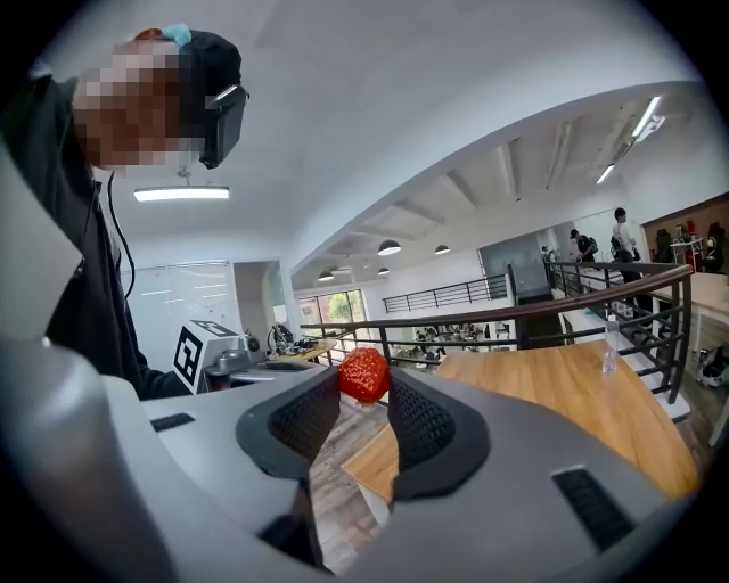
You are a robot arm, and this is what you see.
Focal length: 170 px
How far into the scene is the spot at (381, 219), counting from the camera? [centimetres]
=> Approximately 465.6 cm.
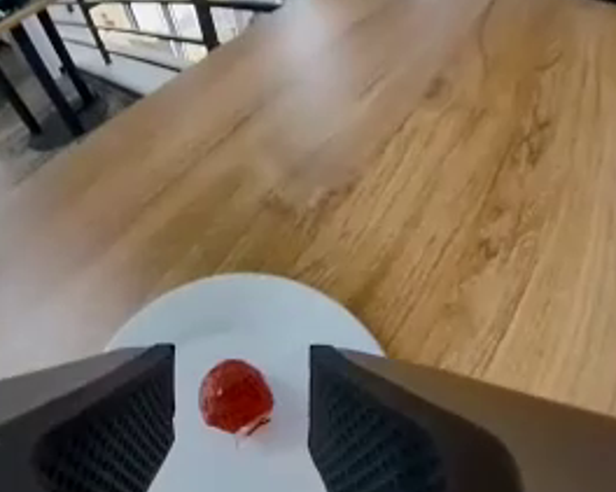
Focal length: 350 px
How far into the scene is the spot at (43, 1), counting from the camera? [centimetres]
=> Approximately 97.4 cm.
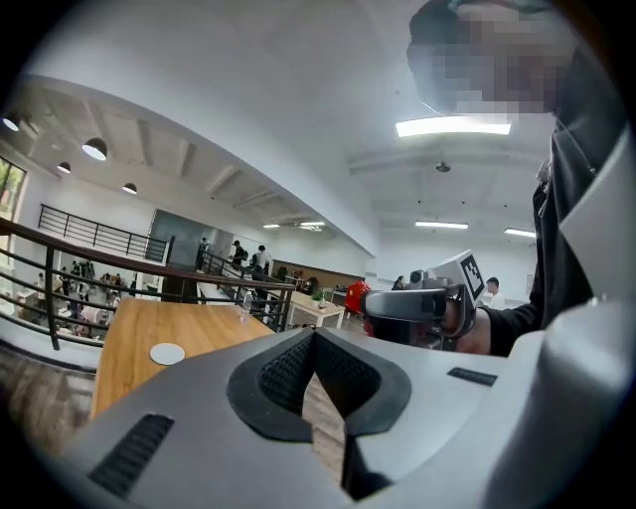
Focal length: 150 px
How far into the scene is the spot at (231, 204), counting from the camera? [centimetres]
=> Approximately 559.9 cm.
